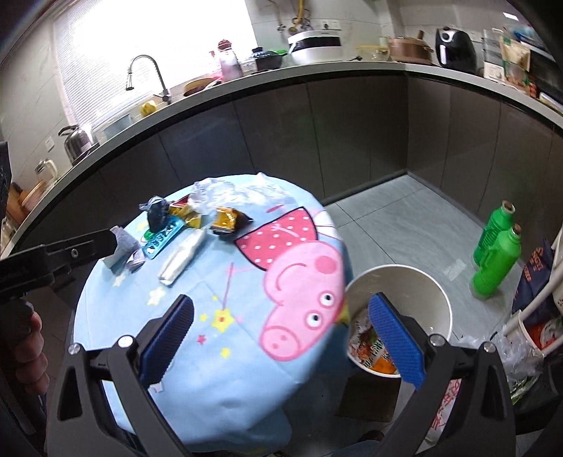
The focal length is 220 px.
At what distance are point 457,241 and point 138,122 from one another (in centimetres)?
157.3

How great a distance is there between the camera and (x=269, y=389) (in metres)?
0.168

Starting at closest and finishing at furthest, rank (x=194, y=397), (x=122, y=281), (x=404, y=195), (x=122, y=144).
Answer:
(x=194, y=397), (x=122, y=281), (x=122, y=144), (x=404, y=195)

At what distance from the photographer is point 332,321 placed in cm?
21.2

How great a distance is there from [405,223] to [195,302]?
3.583 feet

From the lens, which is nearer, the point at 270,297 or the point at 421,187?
the point at 270,297

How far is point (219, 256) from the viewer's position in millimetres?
320

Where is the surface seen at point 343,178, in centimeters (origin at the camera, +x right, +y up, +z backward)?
(35.1, 32.2, -118.8)

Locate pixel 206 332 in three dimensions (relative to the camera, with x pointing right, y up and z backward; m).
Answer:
(-0.090, -0.117, -0.227)

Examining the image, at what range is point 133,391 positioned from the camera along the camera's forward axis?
1.53 inches

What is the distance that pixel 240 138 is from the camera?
2.833 feet

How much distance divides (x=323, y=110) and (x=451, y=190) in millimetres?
885

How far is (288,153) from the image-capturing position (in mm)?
985

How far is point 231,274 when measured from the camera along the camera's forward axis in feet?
0.947

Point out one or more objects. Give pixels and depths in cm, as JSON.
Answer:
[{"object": "blurred grey wrapper", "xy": [124, 254], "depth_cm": 38.1}]

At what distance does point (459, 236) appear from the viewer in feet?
2.804

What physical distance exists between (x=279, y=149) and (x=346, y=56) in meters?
0.729

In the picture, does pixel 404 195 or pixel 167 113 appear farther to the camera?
pixel 404 195
